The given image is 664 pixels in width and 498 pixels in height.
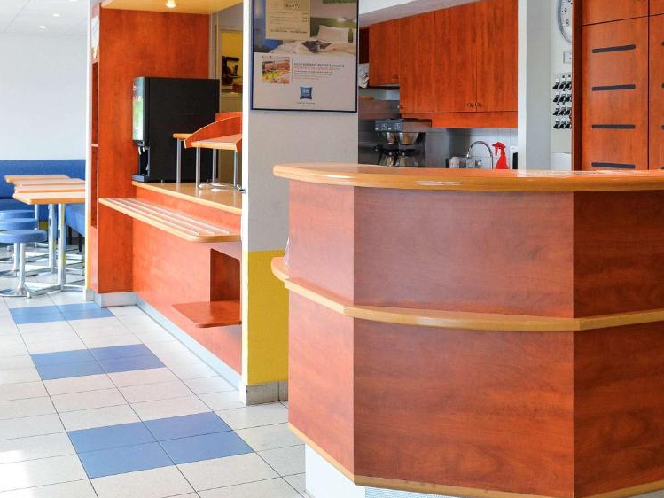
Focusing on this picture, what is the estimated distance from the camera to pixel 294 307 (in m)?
3.40

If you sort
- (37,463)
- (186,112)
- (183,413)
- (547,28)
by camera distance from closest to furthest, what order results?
(37,463), (183,413), (547,28), (186,112)

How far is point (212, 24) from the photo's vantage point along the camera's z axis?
740 cm

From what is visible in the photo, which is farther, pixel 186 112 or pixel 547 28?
pixel 186 112

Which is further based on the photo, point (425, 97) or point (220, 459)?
point (425, 97)

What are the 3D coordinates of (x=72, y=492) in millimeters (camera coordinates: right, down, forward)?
(-1041, 975, 3543)

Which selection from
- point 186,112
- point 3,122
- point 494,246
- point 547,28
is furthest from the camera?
point 3,122

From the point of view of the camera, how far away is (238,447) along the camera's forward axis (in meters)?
4.09

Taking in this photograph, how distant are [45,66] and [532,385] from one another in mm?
10868

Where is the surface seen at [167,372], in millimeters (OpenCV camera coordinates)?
(-1008, 760, 5433)

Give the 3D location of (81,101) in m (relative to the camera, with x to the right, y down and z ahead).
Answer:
(-3.53, -2.08, 12.42)

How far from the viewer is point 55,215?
373 inches

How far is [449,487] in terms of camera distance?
2.86m

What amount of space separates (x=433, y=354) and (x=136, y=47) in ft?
17.3

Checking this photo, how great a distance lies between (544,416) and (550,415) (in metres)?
0.02

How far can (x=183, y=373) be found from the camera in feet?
17.7

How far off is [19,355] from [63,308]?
1629mm

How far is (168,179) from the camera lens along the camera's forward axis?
704 cm

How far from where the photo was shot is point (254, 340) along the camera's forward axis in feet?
15.8

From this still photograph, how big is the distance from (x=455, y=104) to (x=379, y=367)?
4.42 metres

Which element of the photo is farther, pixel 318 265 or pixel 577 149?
pixel 577 149

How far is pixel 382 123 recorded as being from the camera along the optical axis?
804cm

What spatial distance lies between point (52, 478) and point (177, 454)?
1.83 ft
